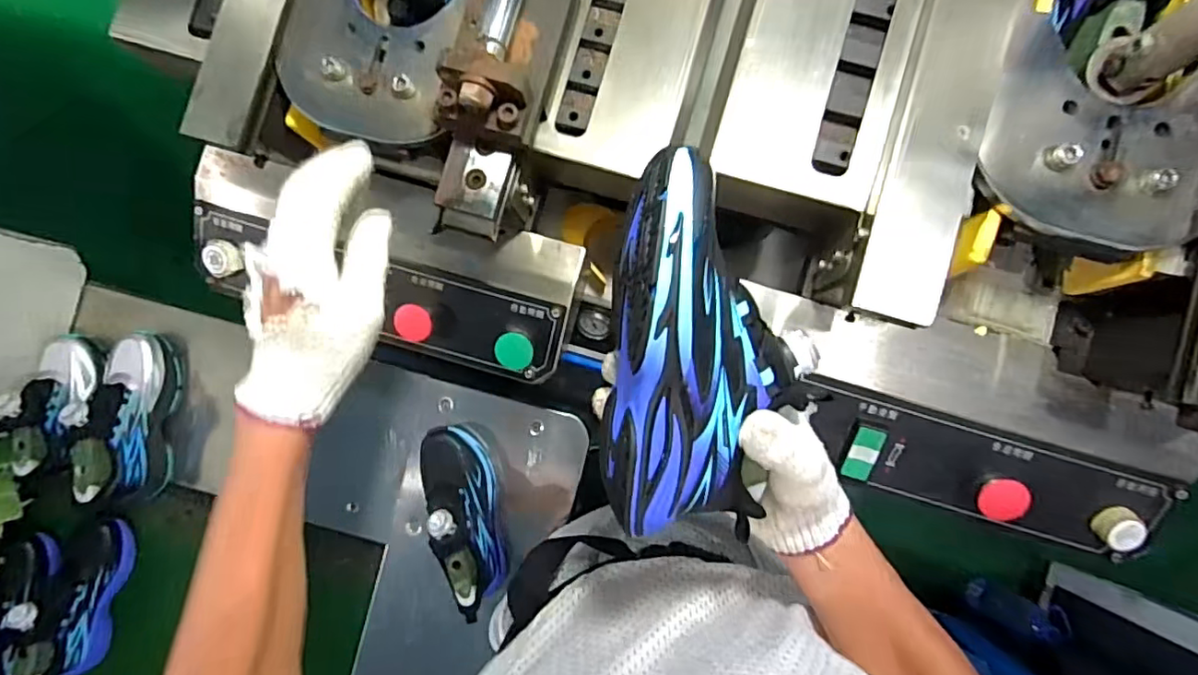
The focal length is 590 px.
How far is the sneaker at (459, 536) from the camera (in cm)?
74.6
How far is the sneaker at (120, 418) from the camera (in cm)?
78.0
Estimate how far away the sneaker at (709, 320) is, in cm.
36.3
